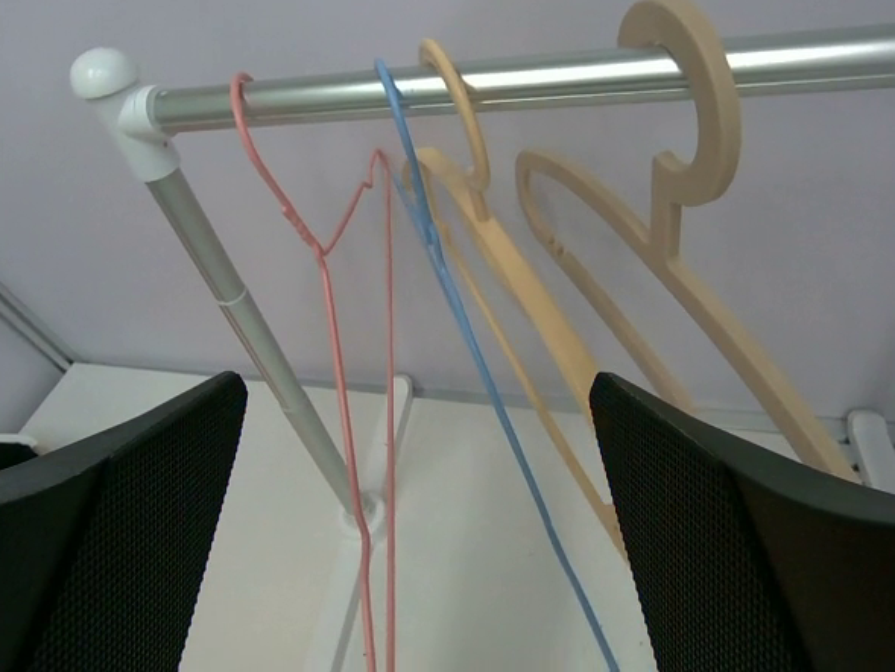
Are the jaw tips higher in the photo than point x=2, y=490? yes
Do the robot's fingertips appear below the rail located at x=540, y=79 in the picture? yes
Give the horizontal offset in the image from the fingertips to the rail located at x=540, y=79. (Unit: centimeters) right 4.5 cm
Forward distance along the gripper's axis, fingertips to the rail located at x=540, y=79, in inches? 5.1 in
